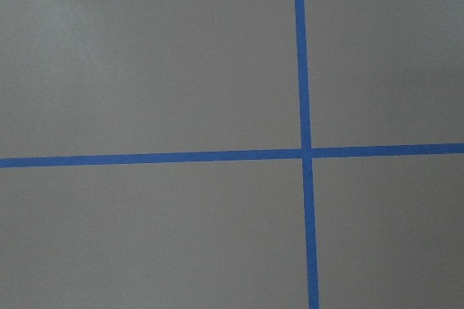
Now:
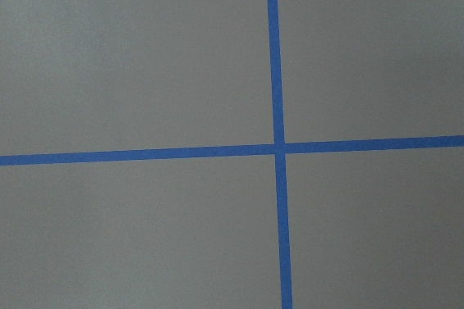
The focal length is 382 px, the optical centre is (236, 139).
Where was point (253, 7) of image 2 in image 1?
[281, 21]
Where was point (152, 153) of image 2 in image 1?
[184, 157]
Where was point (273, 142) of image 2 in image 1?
[300, 146]
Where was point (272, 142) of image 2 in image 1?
[299, 146]
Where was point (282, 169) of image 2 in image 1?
[309, 172]
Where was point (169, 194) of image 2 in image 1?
[200, 196]
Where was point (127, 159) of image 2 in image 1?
[160, 162]
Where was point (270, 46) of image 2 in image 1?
[297, 57]
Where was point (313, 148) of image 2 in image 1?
[338, 153]
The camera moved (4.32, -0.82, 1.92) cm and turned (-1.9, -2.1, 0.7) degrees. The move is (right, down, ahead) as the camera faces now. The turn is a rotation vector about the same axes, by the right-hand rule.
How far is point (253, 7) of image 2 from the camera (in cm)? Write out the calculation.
Match in image 1: (281, 21)
Lens distortion: small
With the camera's turn undone = (281, 21) rotated by (1.9, 2.1, -0.7) degrees = (294, 6)
Shift in x = 294 - 253 = 41 px
Pixels from centre = 294 - 236 = 58 px
Depth = (focal length · move right - pixels from centre · move ahead) / shift = (382 · 4.32 - 58 · 1.92) / 41 = (1650.24 - 111.36) / 41 = 1538.88 / 41 = 37.5 cm
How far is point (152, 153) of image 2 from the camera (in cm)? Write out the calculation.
Match in image 1: (184, 157)
Lens distortion: small
With the camera's turn undone = (184, 157) rotated by (1.9, 2.1, -0.7) degrees = (198, 145)
Shift in x = 198 - 152 = 46 px
Pixels from centre = 198 - 236 = -38 px
Depth = (focal length · move right - pixels from centre · move ahead) / shift = (382 · 4.32 - (-38) · 1.92) / 46 = (1650.24 - (-72.96)) / 46 = 1723.2 / 46 = 37.5 cm
